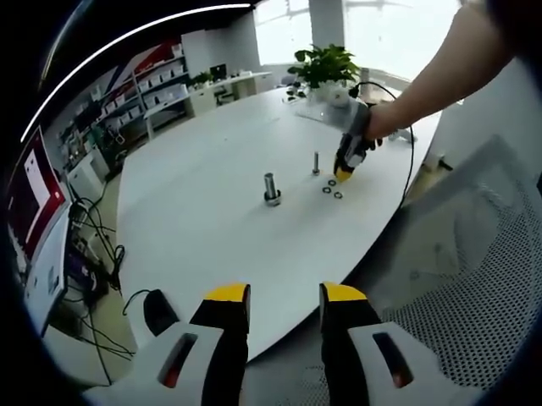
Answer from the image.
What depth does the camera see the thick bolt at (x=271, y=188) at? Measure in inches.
13.4 inches from the camera.
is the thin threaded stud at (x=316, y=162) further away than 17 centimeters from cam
Yes
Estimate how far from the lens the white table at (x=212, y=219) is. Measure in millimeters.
Around 360 millimeters.
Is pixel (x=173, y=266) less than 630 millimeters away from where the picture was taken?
Yes
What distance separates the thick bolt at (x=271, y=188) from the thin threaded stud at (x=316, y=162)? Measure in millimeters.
Roughly 132 millimeters.
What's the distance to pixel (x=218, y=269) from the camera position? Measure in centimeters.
About 28.3 centimeters.
